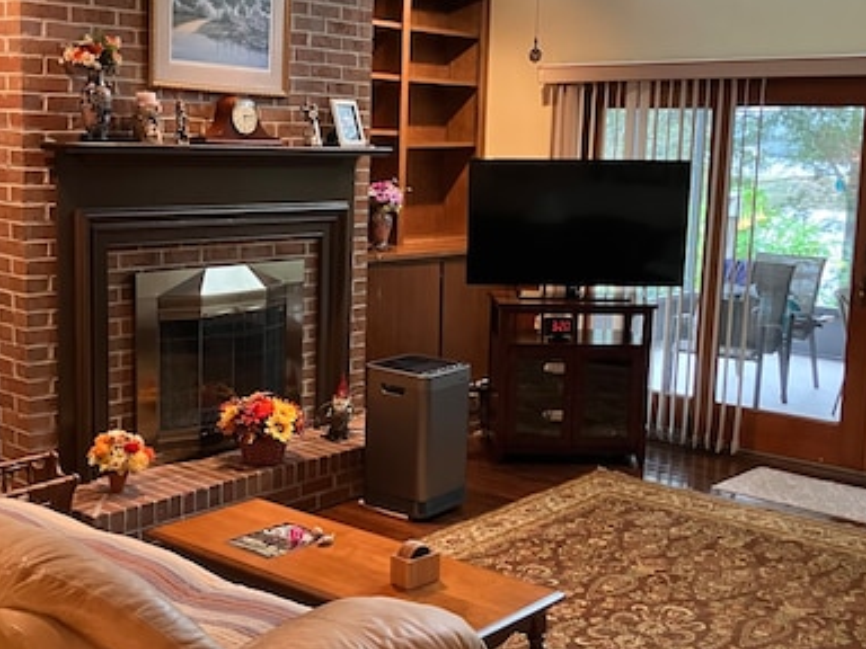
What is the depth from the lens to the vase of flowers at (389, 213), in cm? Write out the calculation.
Edges: (386, 179), (386, 249)
Actual size across the line of sight ≈ 37.1 cm
Size in the image = 249 - 179 = 70 px
Focal length ≈ 1180 px
Depth = focal length * actual size / size in the image = 1180 * 37.1 / 70 = 625.4 cm
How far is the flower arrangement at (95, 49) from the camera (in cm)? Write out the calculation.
Edges: (60, 54), (122, 53)
Actual size across the line of sight ≈ 22.2 cm
Size in the image = sqrt((122 - 60)^2 + (54 - 53)^2) = 62 px
Depth = focal length * actual size / size in the image = 1180 * 22.2 / 62 = 422.5 cm
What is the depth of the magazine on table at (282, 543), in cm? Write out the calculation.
Edges: (237, 548), (323, 530)
Actual size across the line of sight ≈ 25.0 cm
Size in the image = sqrt((323 - 237)^2 + (548 - 530)^2) = 88 px
Depth = focal length * actual size / size in the image = 1180 * 25.0 / 88 = 335.2 cm
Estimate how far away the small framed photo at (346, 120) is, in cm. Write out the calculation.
Edges: (341, 98), (354, 148)
Actual size across the line of sight ≈ 23.3 cm
Size in the image = sqrt((354 - 341)^2 + (148 - 98)^2) = 52 px
Depth = focal length * actual size / size in the image = 1180 * 23.3 / 52 = 528.7 cm
